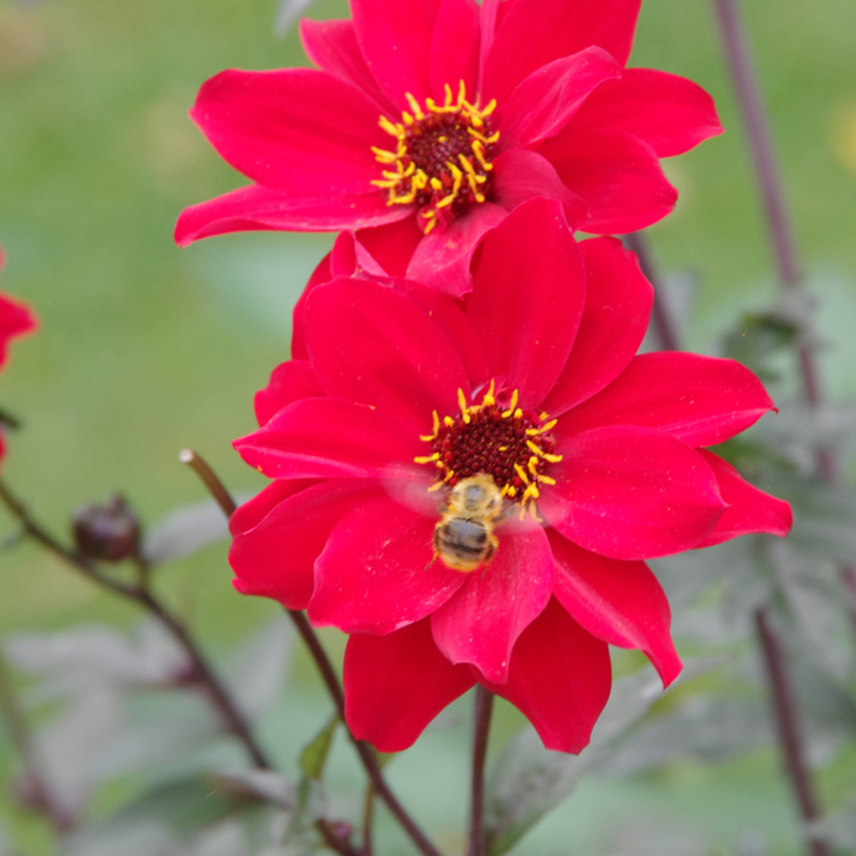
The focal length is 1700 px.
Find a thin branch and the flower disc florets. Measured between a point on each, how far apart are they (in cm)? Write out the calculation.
Thin branch: pixel (659, 295), depth ≈ 29.6 cm
Flower disc florets: pixel (439, 156), depth ≈ 23.5 cm
Offset in the image plane ≈ 4.1 cm
Depth offset = 29.6 - 23.5 = 6.1 cm
Distance = √(offset in the image plane² + depth offset²) = √(4.1² + 6.1²) = 7.3 cm
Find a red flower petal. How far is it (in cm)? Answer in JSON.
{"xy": [282, 212], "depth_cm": 22.9}
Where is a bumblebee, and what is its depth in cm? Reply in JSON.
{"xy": [469, 524], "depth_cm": 21.6}
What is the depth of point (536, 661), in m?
0.214
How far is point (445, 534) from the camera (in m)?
0.215
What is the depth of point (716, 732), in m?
0.365
